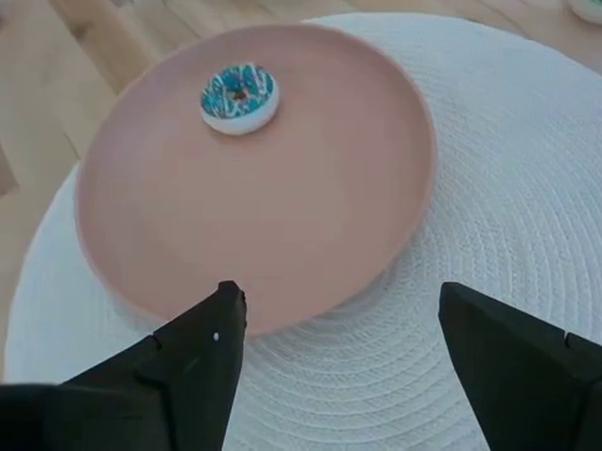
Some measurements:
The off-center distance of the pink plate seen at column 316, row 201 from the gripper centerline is 0.2 centimetres left.
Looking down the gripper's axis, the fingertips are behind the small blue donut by 15.7 centimetres.
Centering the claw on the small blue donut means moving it 4.8 centimetres left and 4.5 centimetres up.
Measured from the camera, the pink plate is 22.2 centimetres away.
